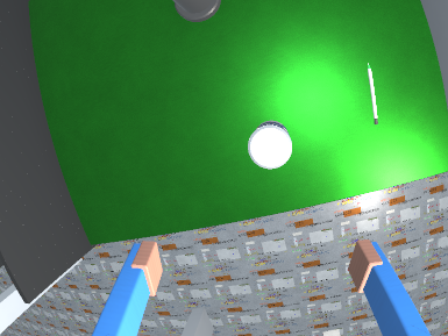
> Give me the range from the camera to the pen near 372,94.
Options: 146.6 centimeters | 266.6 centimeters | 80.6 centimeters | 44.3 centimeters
44.3 centimeters
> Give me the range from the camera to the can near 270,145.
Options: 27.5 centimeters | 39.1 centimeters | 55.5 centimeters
39.1 centimeters
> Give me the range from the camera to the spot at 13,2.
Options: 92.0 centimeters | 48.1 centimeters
48.1 centimeters
